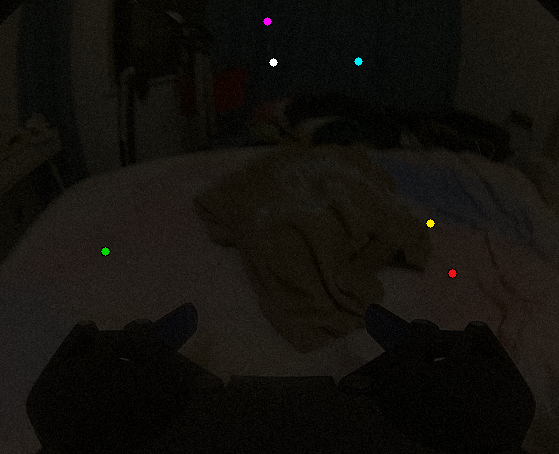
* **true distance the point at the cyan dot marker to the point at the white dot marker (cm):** 50.1
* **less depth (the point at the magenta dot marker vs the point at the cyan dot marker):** point at the magenta dot marker
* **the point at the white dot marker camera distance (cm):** 116.9
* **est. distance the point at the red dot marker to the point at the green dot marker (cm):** 35.3
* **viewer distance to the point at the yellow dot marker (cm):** 28.5
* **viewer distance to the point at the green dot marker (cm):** 22.5
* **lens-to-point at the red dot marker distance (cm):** 22.2
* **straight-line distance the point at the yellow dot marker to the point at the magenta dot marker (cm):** 139.9
